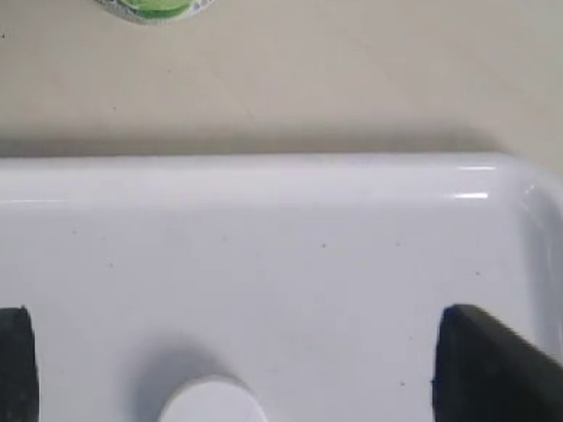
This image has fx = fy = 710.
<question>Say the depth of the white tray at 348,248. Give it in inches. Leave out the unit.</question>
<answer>10.9</answer>
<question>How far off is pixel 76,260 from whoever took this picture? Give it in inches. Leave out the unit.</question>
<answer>10.6</answer>
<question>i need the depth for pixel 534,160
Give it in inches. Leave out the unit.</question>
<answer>11.5</answer>
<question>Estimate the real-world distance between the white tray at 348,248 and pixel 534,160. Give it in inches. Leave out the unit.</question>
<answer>3.3</answer>
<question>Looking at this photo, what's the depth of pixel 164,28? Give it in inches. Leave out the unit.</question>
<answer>11.5</answer>
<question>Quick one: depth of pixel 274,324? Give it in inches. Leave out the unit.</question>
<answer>10.6</answer>
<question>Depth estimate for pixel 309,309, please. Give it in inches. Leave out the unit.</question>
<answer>10.7</answer>
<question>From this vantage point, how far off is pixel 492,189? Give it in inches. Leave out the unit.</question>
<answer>11.1</answer>
